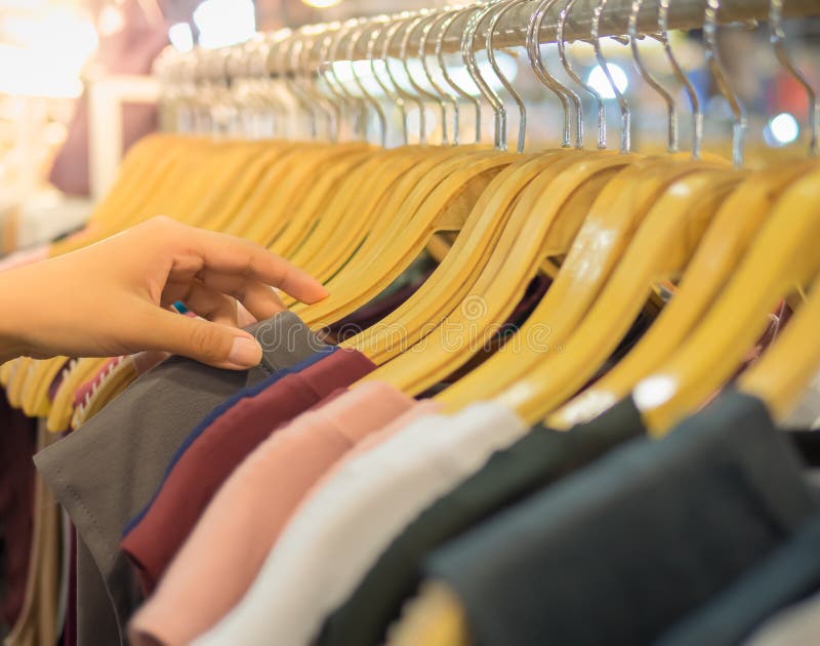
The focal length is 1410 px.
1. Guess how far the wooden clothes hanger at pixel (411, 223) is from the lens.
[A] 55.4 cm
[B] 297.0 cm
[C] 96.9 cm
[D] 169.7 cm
C
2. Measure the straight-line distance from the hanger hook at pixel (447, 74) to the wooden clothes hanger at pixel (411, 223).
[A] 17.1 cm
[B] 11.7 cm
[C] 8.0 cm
A
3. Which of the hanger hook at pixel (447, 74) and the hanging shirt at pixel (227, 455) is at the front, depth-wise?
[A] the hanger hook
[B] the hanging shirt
B
